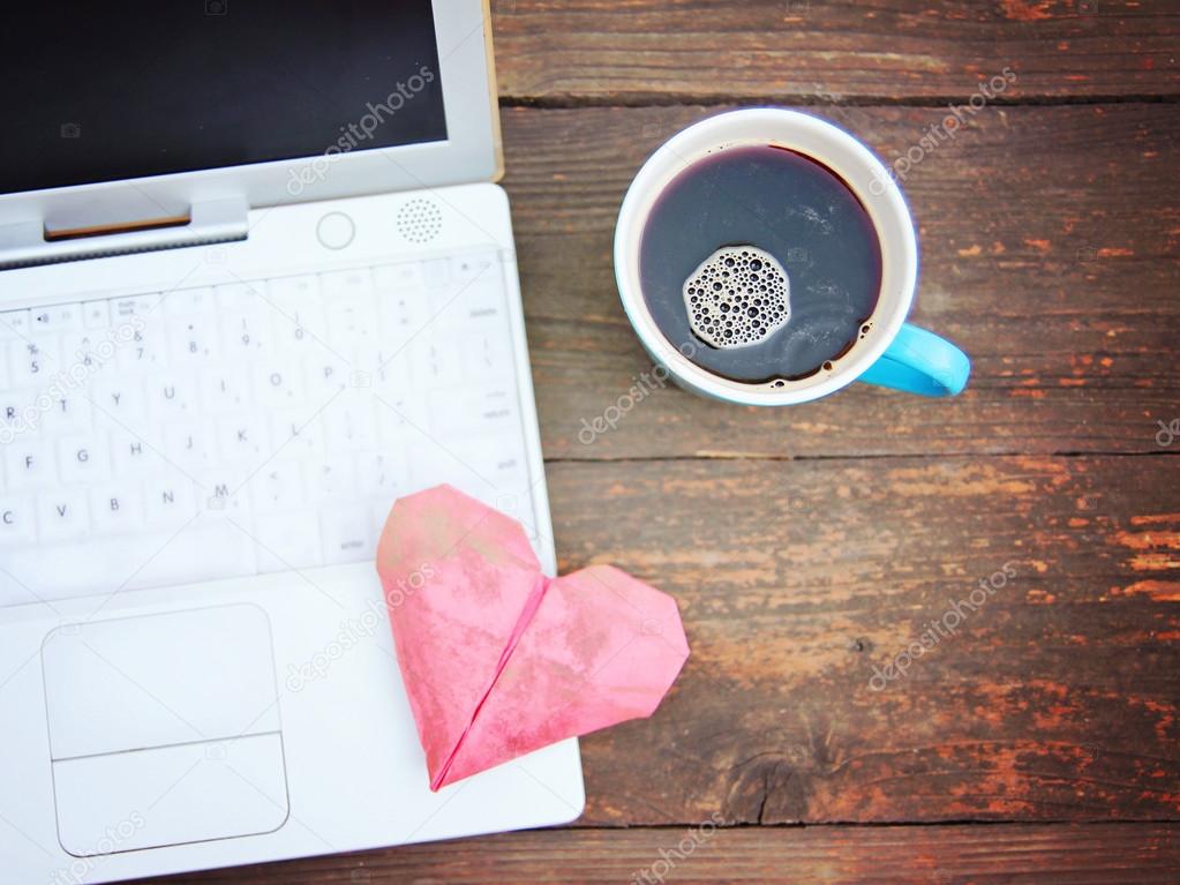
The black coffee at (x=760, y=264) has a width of eight centimetres.
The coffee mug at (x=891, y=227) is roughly nine centimetres across.
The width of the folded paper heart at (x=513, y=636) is eleven centimetres.
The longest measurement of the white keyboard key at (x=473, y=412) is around three centimetres.
